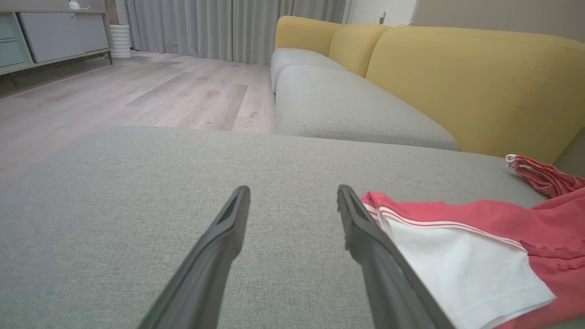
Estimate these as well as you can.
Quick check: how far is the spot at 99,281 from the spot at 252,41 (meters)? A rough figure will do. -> 3.73 meters
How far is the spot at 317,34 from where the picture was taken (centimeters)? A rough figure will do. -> 247 centimeters
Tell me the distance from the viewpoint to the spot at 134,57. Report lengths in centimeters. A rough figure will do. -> 273 centimeters
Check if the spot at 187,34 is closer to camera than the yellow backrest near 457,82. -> Nope
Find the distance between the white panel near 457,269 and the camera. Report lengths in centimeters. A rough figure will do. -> 20 centimeters
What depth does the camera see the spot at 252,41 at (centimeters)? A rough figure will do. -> 326 centimeters
